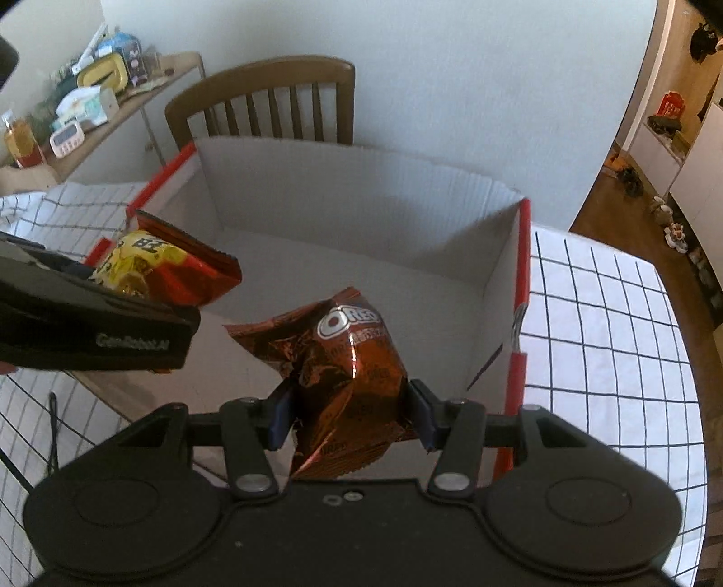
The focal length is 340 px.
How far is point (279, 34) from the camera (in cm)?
66.9
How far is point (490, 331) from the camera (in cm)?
21.3
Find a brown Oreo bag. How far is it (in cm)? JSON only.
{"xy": [335, 347], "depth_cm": 12.0}
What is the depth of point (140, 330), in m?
0.090
